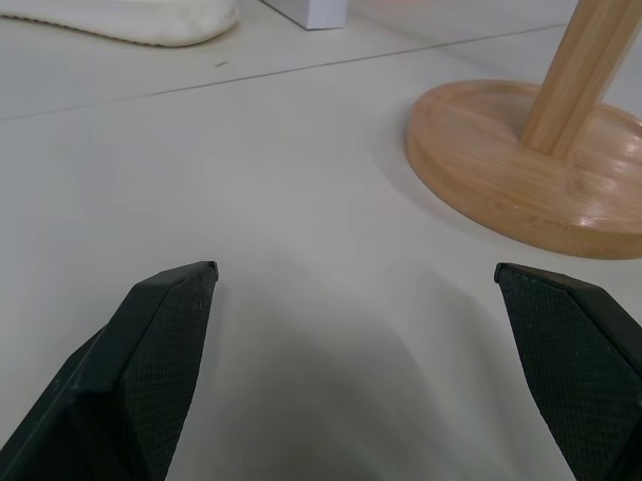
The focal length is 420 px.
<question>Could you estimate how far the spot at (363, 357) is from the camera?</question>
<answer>0.117m</answer>
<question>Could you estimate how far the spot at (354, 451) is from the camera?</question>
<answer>0.099m</answer>
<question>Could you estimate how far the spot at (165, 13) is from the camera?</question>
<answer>0.249m</answer>
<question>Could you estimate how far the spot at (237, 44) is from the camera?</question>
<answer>0.276m</answer>
